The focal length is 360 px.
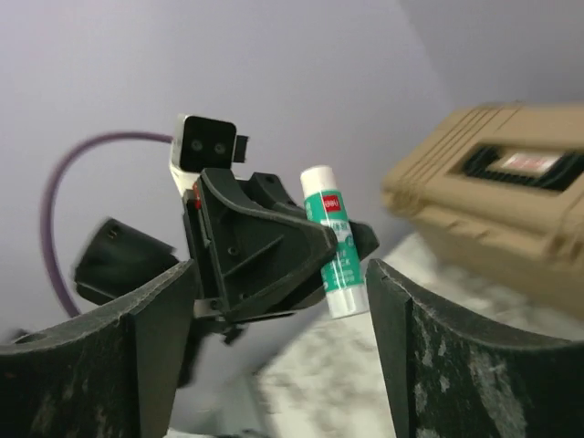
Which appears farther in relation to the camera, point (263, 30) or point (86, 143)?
point (263, 30)

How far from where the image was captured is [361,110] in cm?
74.6

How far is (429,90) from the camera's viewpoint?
78.5 cm

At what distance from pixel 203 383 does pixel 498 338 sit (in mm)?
852

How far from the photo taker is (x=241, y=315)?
0.195 meters

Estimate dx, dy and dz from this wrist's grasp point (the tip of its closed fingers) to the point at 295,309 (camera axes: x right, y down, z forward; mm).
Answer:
(6, 35, 70)

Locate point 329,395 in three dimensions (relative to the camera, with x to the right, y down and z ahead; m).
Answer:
(0.063, 0.311, 0.636)

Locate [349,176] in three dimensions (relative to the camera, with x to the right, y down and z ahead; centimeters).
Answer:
(11.7, -9.7, 77.6)

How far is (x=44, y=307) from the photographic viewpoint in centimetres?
64.7

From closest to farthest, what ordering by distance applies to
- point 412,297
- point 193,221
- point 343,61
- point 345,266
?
point 412,297 → point 345,266 → point 193,221 → point 343,61

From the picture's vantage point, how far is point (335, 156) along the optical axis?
75.4cm

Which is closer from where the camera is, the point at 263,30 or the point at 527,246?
the point at 527,246

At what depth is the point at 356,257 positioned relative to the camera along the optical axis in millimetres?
167

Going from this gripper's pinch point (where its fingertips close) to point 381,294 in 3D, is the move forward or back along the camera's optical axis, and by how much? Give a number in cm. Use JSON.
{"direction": "back", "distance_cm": 2.4}

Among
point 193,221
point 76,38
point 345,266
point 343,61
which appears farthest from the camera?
point 343,61

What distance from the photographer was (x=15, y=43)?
0.530 metres

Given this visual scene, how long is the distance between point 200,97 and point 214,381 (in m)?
0.616

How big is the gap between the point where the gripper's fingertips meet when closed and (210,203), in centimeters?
9.8

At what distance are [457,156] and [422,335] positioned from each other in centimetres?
51.0

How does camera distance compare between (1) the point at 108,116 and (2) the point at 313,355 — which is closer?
(1) the point at 108,116

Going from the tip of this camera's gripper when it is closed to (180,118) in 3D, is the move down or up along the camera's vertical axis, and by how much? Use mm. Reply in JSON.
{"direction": "up", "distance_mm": 95}

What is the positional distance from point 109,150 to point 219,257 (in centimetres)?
51.0

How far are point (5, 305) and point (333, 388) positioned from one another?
600 millimetres

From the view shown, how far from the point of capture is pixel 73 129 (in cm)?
58.7

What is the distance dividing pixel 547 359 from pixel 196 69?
2.226 ft

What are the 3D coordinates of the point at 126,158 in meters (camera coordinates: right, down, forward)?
(-0.297, -0.112, 0.628)

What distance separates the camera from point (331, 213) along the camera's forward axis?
6.72 inches
